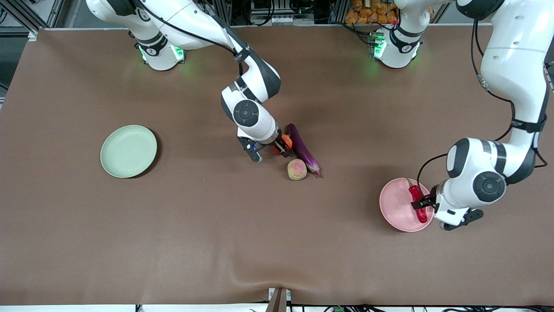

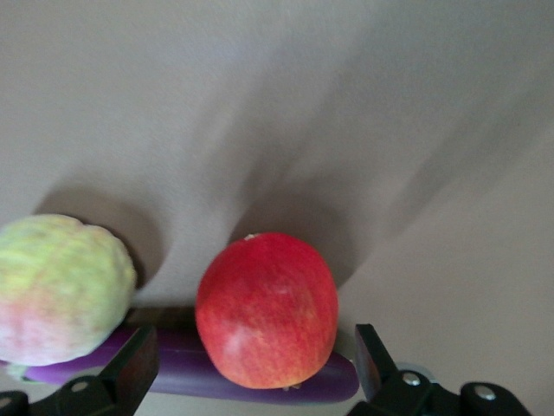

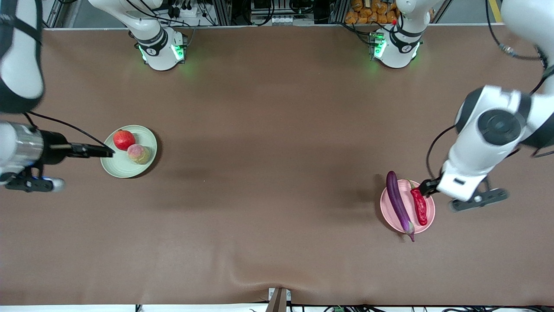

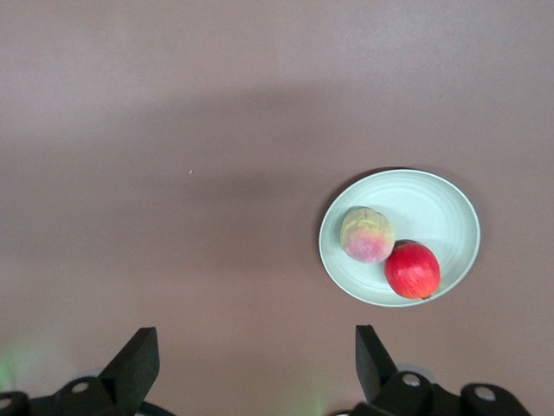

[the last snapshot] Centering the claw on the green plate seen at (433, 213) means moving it 23.7 cm to the right and 1.7 cm up.
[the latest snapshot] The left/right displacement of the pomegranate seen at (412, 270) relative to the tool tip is 19.7 cm to the right.
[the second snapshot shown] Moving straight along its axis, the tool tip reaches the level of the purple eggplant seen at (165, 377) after 2.8 cm.
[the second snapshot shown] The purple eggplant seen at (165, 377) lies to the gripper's left.
